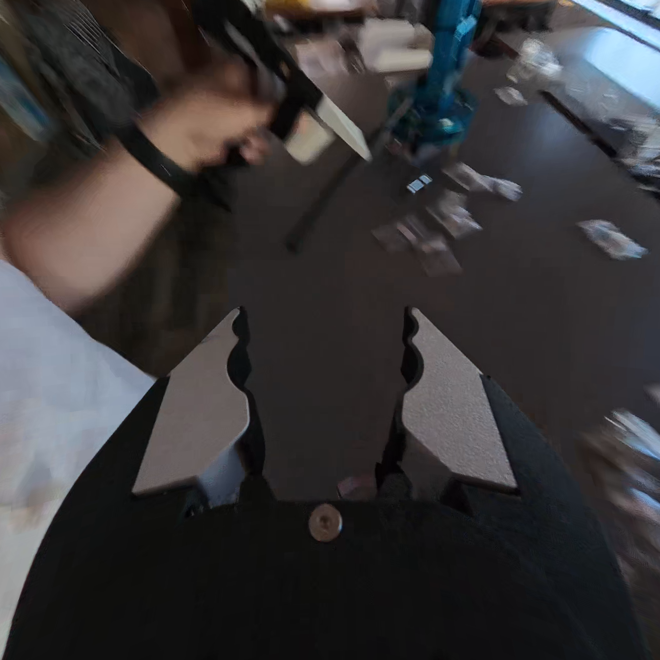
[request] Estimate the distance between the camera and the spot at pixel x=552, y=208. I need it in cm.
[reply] about 37.4 centimeters
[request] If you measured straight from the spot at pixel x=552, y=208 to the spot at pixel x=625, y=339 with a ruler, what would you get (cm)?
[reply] about 20.0 centimeters
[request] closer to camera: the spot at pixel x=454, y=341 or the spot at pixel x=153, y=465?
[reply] the spot at pixel x=153, y=465
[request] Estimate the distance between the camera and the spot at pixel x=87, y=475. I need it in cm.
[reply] about 6.2 centimeters
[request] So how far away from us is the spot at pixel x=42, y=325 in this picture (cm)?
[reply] about 18.8 centimeters
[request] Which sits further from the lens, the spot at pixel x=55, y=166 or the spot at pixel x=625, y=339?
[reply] the spot at pixel x=55, y=166
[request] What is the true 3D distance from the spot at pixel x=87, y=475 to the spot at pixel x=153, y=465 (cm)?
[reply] about 1.4 centimeters
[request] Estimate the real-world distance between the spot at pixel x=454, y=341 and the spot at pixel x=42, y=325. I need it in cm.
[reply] about 33.4 centimeters
